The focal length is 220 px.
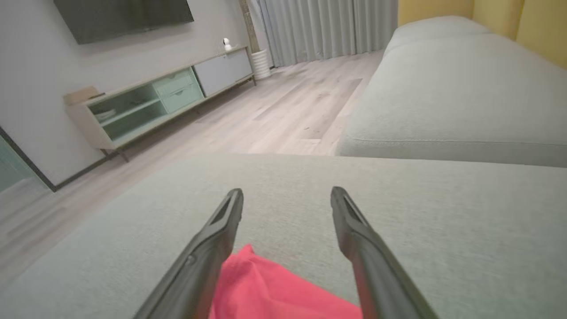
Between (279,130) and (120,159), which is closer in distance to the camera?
(279,130)

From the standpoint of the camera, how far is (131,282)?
265mm

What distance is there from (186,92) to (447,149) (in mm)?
2245

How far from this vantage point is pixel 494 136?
38.4 cm

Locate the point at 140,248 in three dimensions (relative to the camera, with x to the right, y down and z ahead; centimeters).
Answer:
(-20.6, 10.3, 30.9)

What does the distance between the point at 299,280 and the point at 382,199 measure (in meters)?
0.146

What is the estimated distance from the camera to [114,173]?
63.62 inches

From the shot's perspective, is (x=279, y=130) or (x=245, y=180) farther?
(x=279, y=130)

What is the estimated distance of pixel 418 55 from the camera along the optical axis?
0.848 metres

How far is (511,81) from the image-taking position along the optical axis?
49.1 centimetres

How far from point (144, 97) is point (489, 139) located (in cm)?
231.0

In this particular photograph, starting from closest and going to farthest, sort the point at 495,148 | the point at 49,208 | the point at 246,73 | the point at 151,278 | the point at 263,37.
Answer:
the point at 151,278, the point at 495,148, the point at 49,208, the point at 246,73, the point at 263,37

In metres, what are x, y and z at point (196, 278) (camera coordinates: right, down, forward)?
(-0.025, 0.030, 0.063)

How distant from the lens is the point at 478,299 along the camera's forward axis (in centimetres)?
15.9

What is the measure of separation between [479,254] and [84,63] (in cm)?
251.5

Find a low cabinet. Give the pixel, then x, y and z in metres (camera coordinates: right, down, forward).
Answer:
(155, 102), at (-1.133, -0.663, 1.907)

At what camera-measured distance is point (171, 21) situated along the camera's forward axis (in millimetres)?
2166

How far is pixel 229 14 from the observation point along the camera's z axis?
109.61 inches
